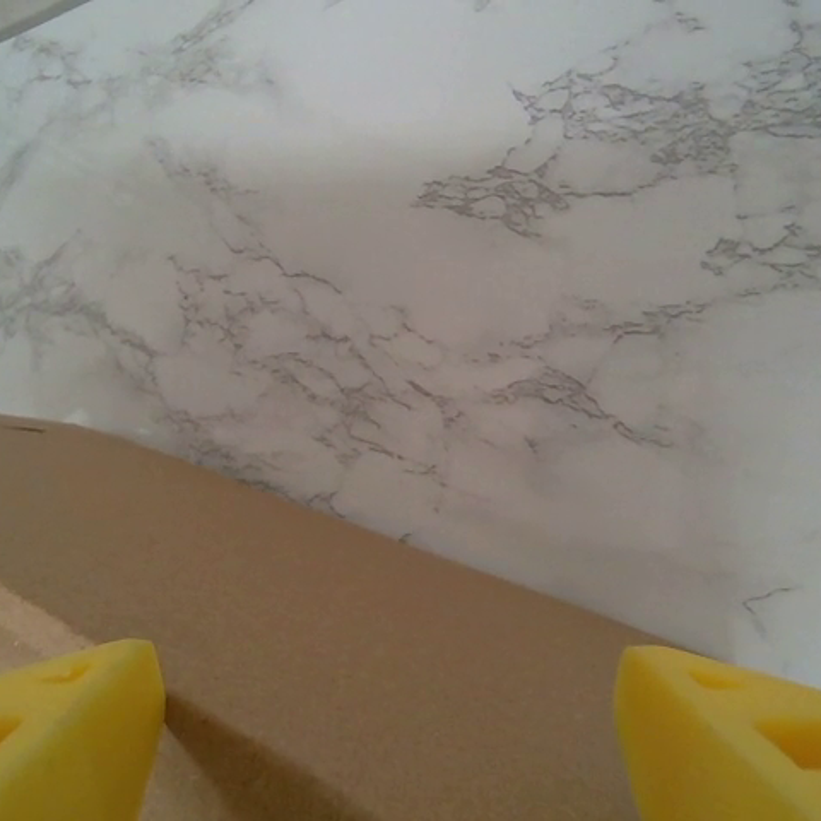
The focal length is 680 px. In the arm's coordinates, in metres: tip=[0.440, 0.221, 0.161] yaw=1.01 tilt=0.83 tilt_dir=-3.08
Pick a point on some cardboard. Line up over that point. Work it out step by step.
Cardboard: at (360, 676)
Going straight down, the gripper lands at: (635, 611)
Offset right in the picture ≈ -0.022 m
Offset up in the picture ≈ -0.005 m
Picture right, in the arm's axes = (cos(yaw), sin(yaw)) = (cos(1.01), sin(1.01)) = (0.532, 0.847)
Picture up, in the arm's axes = (-sin(yaw), cos(yaw)) = (-0.847, 0.532)
Move = offset right * picture right + offset up * picture up = -0.022 * (0.532, 0.847) + (-0.005) * (-0.847, 0.532) = (-0.007, -0.021) m
Target = tip + move = (0.440, 0.221) + (-0.007, -0.021) = (0.433, 0.200) m
Distance to move = sqrt((-0.007)^2 + (-0.021)^2) = 0.022 m
Lined up before the move (within 0.02 m)? 0.022 >= 0.02, so no
